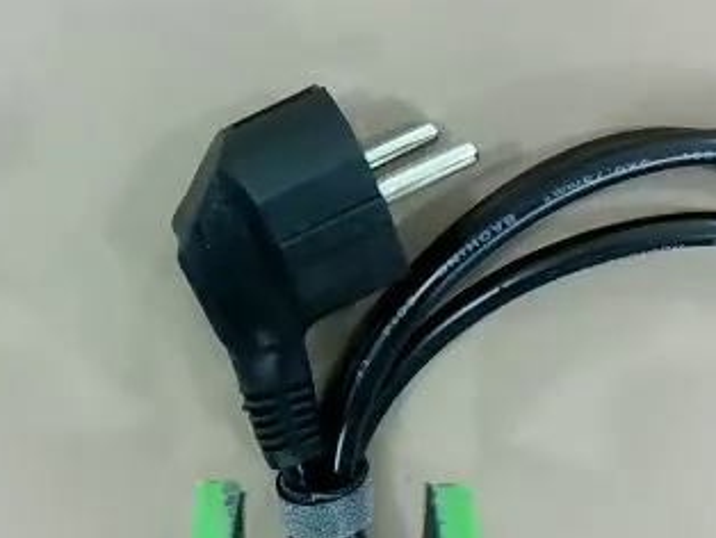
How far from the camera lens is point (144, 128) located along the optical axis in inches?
6.22

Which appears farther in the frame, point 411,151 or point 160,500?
point 160,500

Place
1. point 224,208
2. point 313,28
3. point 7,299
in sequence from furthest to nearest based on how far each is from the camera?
1. point 7,299
2. point 313,28
3. point 224,208

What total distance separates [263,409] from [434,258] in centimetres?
4.2

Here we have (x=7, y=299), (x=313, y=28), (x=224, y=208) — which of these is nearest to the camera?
(x=224, y=208)

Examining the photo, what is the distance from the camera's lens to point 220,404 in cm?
17.3

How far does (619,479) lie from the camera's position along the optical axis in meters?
0.17

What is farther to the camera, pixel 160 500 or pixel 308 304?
pixel 160 500

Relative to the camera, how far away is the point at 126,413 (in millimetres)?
176

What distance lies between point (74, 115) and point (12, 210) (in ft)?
0.08

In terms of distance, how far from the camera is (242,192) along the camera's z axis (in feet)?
0.41

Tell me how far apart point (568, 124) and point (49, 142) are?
0.10m

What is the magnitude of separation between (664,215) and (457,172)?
4.1cm

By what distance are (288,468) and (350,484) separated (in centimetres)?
1.3

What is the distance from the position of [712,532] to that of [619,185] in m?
0.09

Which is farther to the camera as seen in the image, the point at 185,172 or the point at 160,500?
the point at 160,500

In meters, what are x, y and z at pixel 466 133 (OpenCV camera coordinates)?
(0.021, -0.026, 0.154)

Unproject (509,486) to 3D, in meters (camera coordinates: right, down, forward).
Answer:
(0.033, 0.047, 0.173)

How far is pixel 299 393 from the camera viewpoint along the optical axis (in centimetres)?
14.7

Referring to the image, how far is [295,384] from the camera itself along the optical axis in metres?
0.15

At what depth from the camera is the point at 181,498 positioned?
18.1 cm

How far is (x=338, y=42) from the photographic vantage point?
5.94 inches

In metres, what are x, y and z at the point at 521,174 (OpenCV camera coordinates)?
(0.030, -0.018, 0.151)
